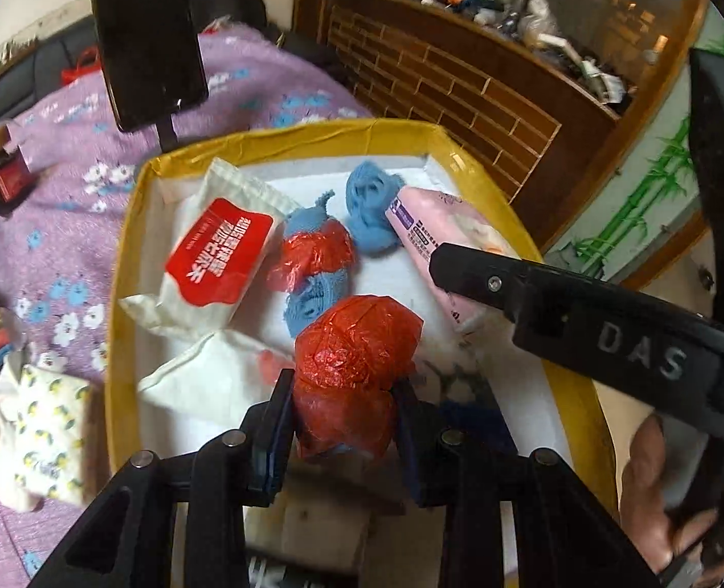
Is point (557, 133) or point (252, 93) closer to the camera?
point (252, 93)

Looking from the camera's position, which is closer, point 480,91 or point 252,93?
point 252,93

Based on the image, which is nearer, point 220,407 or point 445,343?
point 220,407

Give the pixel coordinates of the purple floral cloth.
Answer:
(54, 167)

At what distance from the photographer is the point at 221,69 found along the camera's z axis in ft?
1.01

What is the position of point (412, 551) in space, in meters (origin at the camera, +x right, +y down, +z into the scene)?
(0.027, 0.128, 0.116)

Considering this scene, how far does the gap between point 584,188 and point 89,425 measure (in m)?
0.88

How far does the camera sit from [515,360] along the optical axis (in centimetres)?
17.3

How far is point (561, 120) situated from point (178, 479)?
0.81 m

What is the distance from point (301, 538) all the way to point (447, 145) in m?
0.25

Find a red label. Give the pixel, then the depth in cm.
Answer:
(215, 264), 14.0 cm

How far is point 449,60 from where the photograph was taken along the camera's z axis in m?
0.63

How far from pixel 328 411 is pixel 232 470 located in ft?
0.12

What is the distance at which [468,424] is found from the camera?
0.13 meters

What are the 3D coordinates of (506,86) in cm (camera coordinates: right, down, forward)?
(35.1, -49.1, 56.8)

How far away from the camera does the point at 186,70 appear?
163mm

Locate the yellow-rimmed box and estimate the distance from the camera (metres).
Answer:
(125, 238), 0.138 metres

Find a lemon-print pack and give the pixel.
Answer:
(51, 432)

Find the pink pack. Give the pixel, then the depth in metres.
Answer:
[447, 228], 0.139 metres

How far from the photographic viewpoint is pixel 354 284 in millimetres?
186

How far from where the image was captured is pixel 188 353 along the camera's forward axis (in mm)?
124

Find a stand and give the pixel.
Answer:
(148, 39)

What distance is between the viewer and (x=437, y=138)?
0.22 metres
